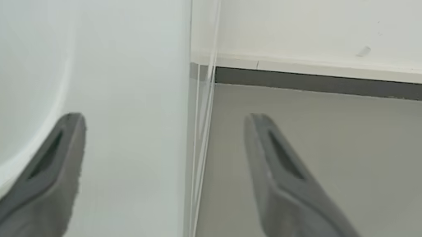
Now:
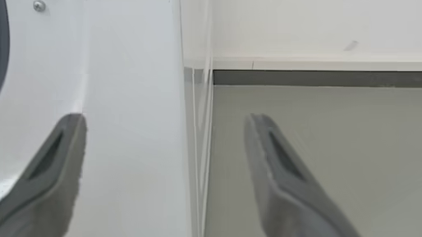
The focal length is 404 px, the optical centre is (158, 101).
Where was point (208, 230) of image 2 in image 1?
out of view
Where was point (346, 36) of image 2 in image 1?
[358, 41]
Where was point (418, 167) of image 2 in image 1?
out of view
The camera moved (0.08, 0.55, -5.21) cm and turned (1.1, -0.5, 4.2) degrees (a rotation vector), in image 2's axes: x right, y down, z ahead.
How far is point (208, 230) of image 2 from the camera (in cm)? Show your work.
Same point in image 1: out of view, so can't triangulate
Estimated depth ≈ 66.8 cm
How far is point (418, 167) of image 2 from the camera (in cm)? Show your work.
Same point in image 1: out of view, so can't triangulate
Estimated depth ≈ 73.2 cm
